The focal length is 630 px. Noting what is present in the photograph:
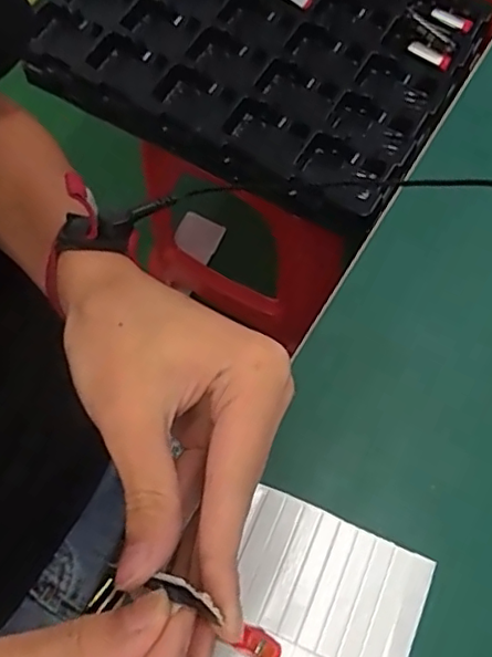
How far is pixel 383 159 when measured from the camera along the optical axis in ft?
2.011

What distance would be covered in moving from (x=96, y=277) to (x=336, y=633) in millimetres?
170

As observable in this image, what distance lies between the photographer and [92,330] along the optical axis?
0.795 feet

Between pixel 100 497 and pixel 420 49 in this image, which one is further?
pixel 420 49

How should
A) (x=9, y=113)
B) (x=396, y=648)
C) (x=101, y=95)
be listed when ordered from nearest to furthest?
(x=396, y=648) → (x=9, y=113) → (x=101, y=95)

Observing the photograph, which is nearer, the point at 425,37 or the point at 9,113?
the point at 9,113

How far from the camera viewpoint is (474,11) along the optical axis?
679 millimetres

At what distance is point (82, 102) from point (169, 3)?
0.493ft

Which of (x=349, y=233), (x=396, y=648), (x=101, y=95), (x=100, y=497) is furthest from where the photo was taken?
(x=101, y=95)

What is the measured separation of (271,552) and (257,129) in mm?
487

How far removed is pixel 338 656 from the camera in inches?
9.83

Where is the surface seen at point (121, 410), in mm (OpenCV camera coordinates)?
(-44, 29, 225)

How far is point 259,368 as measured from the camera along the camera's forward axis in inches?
8.76

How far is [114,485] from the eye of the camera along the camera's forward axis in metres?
0.480

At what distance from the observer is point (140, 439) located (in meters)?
0.223

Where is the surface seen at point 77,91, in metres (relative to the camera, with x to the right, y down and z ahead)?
(-0.179, -0.253, 0.668)

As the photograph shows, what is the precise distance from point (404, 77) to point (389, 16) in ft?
0.264

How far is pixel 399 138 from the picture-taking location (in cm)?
62.2

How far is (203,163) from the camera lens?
65.0cm

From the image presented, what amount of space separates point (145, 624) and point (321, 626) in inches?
3.73

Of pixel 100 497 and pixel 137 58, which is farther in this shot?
pixel 137 58

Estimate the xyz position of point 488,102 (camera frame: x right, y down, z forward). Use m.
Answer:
(0.202, -0.188, 0.507)

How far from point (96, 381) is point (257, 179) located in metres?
0.427
